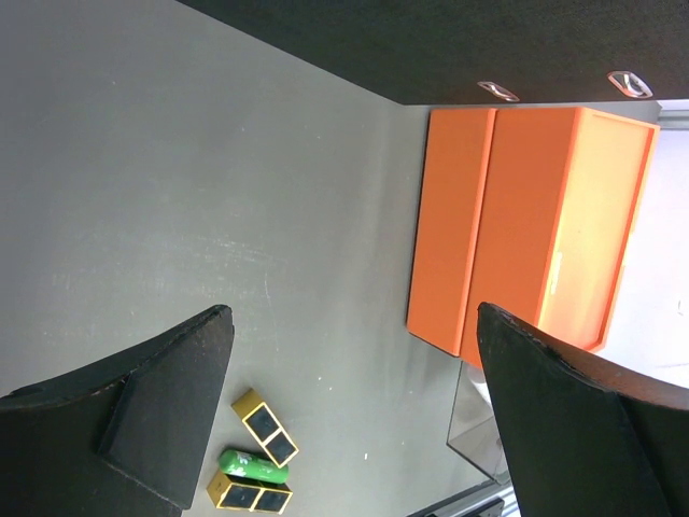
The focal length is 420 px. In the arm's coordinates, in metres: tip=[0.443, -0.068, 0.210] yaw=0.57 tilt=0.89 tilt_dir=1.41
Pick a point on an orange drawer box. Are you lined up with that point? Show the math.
Orange drawer box: at (567, 167)
Spot straight below the gripper: (182, 235)
Offset right in the picture ≈ 0.235 m
Offset up in the picture ≈ 0.042 m
Picture right, in the arm's axes = (cos(yaw), sin(yaw)) = (cos(0.57), sin(0.57)) = (0.842, 0.540)
Picture up, in the arm's axes = (-sin(yaw), cos(yaw)) = (-0.540, 0.842)
Move = offset right × picture right + offset up × picture up = 0.235 × (0.842, 0.540) + 0.042 × (-0.540, 0.842) = (0.175, 0.162) m
New position = tip + move = (0.443, -0.068) + (0.175, 0.162) = (0.618, 0.094) m
Length of the move = √(0.175² + 0.162²) = 0.238 m
Lined up (within 0.02 m)? 0.238 ≥ 0.02, so no
